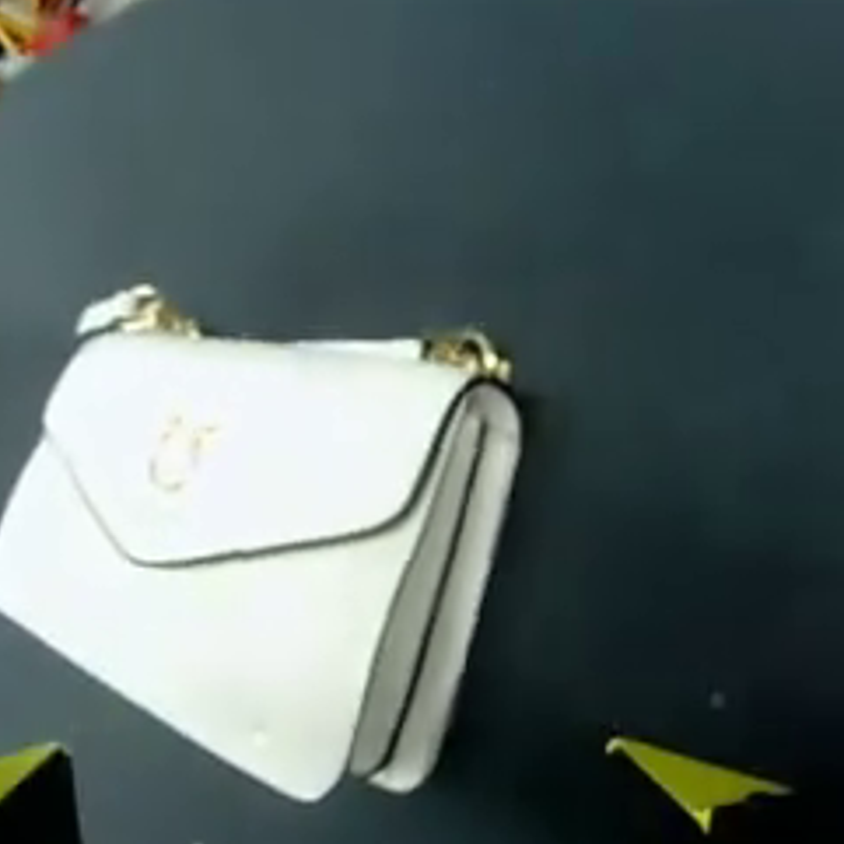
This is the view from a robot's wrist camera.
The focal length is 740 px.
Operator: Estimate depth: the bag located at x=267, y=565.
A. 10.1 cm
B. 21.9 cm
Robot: B
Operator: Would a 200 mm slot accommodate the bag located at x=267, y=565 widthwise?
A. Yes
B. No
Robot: A
